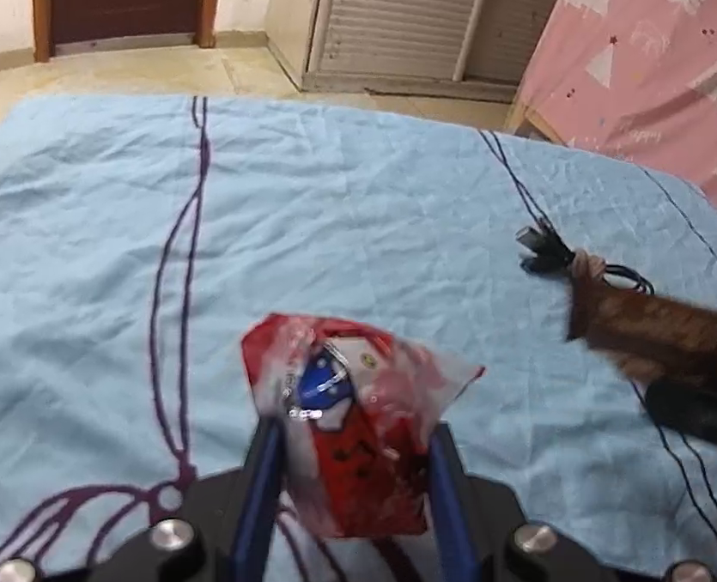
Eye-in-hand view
Operator: I'd like the distance from the camera to the blue bed sheet at (20,322). I need it in cm. A rough figure will do. Answer in a sentence.
Robot: It's roughly 17 cm from the lens.
Operator: Which of these two is further from the camera: the spot at pixel (310,71), the spot at pixel (24,418)? Tell me briefly.
Robot: Farther: the spot at pixel (310,71)
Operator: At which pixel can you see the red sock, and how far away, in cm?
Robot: The camera can't see the red sock from here.
Operator: So how far away from us is the spot at pixel (445,78) in this picture? I need it in cm. A rough figure will do. Tell me briefly.
Robot: Looks like 234 cm.
Operator: Where in the image do you see a crumpled red snack wrapper, and how far from the camera (in cm)?
Robot: (359,411), 11 cm
